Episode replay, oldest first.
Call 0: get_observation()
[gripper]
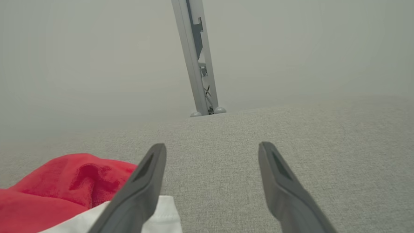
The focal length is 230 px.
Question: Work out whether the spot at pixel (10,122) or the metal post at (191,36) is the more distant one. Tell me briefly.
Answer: The spot at pixel (10,122) is deeper.

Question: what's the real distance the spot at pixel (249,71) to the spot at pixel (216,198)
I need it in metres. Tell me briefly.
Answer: Approximately 0.51 meters.

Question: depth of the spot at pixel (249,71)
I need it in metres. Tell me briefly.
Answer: 0.67 meters, roughly.

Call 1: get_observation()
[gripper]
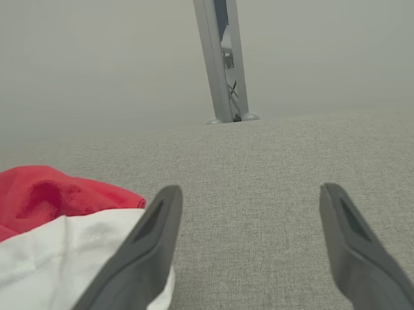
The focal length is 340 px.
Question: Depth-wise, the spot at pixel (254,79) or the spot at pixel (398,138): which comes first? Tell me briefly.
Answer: The spot at pixel (398,138) is closer to the camera.

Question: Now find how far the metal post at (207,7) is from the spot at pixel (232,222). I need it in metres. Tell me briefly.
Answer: I'd say 0.49 meters.

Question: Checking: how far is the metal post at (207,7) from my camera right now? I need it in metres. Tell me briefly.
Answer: Close to 0.62 meters.

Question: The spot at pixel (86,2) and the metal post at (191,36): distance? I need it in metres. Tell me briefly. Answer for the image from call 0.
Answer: Roughly 0.27 meters in a straight line.

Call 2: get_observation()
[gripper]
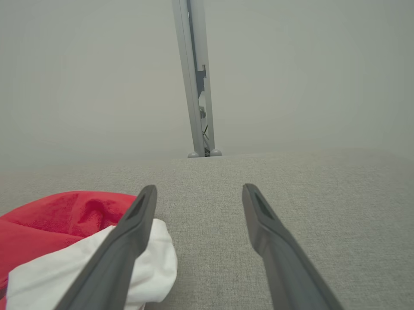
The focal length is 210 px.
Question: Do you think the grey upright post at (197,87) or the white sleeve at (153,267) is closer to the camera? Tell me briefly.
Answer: The white sleeve, I think.

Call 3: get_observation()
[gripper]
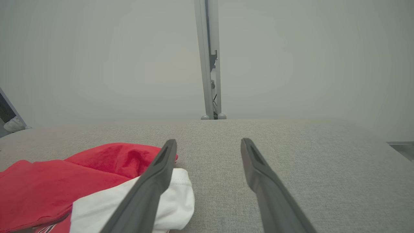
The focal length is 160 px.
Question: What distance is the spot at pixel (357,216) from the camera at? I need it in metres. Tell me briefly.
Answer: Roughly 0.18 meters from the viewpoint.

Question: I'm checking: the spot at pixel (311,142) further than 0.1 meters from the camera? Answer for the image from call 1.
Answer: yes

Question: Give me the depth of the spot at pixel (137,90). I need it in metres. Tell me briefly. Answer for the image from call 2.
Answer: That's 0.63 meters.

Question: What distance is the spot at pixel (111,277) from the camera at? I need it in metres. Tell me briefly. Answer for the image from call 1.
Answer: I'd say 0.07 meters.

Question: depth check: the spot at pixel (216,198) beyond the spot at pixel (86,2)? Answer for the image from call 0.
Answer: no

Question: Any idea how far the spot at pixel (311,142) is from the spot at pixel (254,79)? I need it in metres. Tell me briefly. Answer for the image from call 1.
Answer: roughly 0.37 meters

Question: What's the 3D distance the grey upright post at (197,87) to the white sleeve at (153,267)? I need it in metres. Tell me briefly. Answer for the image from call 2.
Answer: The distance is about 0.57 meters.

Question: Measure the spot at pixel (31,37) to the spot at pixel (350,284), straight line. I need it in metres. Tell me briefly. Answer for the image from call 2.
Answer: roughly 0.84 meters

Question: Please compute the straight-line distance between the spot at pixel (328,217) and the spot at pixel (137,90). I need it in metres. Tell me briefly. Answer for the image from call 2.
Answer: Roughly 0.58 meters in a straight line.

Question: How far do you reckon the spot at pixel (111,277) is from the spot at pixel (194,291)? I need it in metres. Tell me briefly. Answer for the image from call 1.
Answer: Straight line: 0.14 meters.

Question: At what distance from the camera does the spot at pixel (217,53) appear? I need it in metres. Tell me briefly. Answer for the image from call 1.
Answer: Roughly 0.66 meters from the viewpoint.

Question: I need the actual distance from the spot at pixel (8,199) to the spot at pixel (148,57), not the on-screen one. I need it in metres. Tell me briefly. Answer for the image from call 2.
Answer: Looks like 0.47 meters.

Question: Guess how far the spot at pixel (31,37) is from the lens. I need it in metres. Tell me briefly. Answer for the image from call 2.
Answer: The depth is 0.57 meters.

